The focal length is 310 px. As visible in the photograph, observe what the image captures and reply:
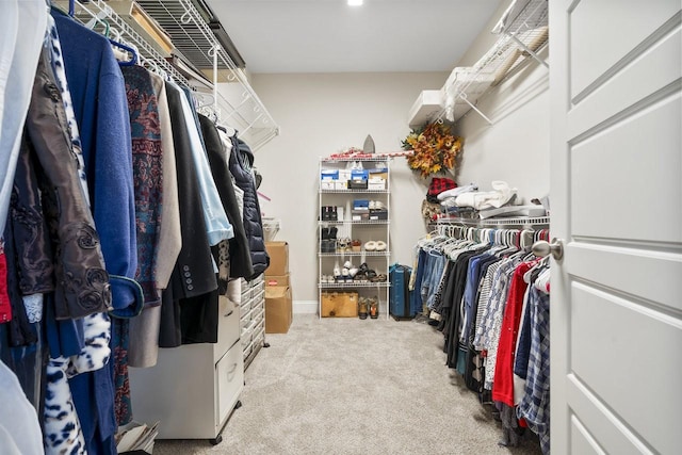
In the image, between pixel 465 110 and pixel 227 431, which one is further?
pixel 465 110

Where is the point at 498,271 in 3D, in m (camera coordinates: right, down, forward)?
(0.77, 0.21, 1.49)

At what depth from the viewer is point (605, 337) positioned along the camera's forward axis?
2.24ft

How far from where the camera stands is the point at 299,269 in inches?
139

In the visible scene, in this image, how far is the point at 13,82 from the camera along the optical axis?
0.47m

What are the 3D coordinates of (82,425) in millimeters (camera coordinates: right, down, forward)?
(-510, 391, 604)

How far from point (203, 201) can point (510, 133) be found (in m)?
2.21

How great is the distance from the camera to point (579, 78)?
0.79 m

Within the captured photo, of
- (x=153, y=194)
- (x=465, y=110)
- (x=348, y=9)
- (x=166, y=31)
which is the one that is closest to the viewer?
(x=153, y=194)

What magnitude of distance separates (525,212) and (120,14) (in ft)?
6.89

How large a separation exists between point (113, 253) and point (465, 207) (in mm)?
2226

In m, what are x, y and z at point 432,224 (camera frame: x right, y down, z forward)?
(1.03, -0.04, 3.46)

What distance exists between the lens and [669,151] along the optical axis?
527mm

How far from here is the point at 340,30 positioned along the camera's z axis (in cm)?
269

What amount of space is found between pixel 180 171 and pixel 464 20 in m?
2.71

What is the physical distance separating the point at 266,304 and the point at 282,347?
454 millimetres

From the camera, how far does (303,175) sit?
3529mm

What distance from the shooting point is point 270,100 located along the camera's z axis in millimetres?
3514

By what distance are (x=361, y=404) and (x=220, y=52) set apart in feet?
7.40

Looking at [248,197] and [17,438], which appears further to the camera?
[248,197]

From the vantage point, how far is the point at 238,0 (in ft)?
7.70

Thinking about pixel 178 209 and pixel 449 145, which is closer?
pixel 178 209

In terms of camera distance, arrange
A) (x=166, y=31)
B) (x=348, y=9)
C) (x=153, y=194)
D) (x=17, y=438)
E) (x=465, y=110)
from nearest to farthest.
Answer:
(x=17, y=438)
(x=153, y=194)
(x=166, y=31)
(x=348, y=9)
(x=465, y=110)
